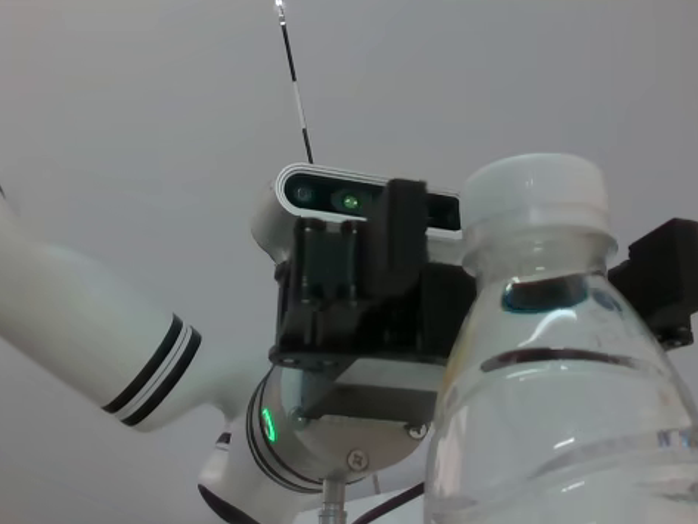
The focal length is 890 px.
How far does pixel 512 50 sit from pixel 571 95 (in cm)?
7.0

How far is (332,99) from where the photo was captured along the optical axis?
81.2cm

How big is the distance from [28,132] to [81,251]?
0.114 meters

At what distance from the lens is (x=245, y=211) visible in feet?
2.679

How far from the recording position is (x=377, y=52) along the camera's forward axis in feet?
2.662

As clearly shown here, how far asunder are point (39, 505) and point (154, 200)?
0.957ft

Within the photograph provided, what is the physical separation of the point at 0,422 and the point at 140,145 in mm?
275

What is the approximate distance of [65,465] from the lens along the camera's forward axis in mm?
813

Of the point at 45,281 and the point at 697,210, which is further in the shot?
the point at 697,210

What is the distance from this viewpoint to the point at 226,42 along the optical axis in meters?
0.798

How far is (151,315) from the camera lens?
438 mm

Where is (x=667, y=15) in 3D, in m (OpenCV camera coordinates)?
(0.297, -0.230, 0.832)

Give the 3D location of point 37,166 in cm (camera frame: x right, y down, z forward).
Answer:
(-27.4, -8.5, 79.2)

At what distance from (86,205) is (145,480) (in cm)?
25.5

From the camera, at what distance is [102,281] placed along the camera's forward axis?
0.430m

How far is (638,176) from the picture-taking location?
85.1cm

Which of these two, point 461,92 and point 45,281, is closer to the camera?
point 45,281

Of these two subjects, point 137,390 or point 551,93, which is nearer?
point 137,390

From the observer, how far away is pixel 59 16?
0.781m

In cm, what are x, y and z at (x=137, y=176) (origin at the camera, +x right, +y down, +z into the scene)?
(-18.9, -7.7, 80.3)

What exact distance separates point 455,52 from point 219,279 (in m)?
0.301
